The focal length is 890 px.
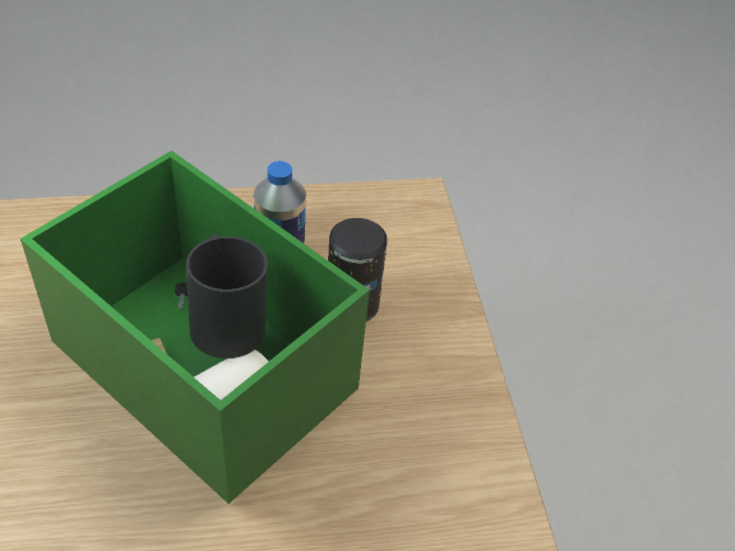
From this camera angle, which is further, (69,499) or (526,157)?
(526,157)

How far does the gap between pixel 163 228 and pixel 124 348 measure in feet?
0.772

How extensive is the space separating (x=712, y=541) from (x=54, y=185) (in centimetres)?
160.8

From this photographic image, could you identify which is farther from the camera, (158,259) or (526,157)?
(526,157)

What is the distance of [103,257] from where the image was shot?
1.004 meters

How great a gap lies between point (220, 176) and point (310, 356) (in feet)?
4.513

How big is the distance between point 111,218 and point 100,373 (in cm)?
17.0

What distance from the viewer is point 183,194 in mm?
1029

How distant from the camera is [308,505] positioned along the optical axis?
2.984 ft

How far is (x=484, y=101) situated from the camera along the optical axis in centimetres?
244.7

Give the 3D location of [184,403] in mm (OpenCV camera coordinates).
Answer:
(-172, 120, 831)

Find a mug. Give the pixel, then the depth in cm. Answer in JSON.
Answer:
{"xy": [226, 311], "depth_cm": 88.8}

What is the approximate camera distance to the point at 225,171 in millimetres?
2180

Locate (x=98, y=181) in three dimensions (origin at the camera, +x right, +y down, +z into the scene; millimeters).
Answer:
(-646, -225, 2124)

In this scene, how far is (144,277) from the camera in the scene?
1.083 metres

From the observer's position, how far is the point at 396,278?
1130 millimetres

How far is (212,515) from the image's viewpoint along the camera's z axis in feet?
2.933

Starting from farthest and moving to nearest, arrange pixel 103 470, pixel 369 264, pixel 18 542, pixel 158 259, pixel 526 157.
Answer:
pixel 526 157 > pixel 158 259 > pixel 369 264 > pixel 103 470 > pixel 18 542
